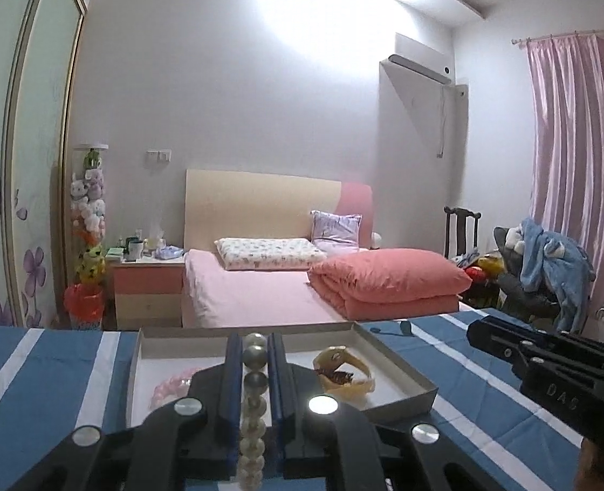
Which one is less deep in the scene, point <205, 212> or point <493, 322>?
Answer: Point <493, 322> sits closer.
How far into the scene is point <206, 234>, counting from the camera?
Answer: The camera is 222 cm from point <206, 234>.
Work out how far point <337, 161> is from point <278, 134>.
Answer: Looks like 53 cm.
